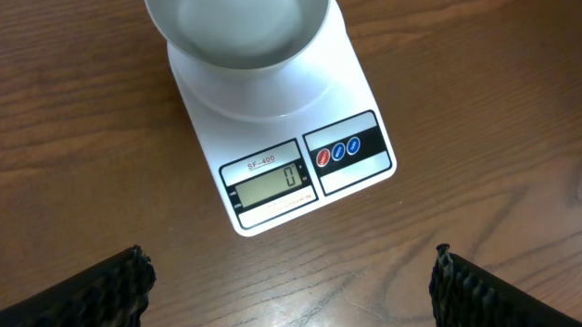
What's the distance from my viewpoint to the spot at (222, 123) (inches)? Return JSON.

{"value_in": 9.5}

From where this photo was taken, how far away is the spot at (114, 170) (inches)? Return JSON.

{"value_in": 9.8}

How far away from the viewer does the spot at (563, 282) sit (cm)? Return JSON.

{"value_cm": 28.9}

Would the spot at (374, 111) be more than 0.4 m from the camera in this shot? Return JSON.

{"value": false}

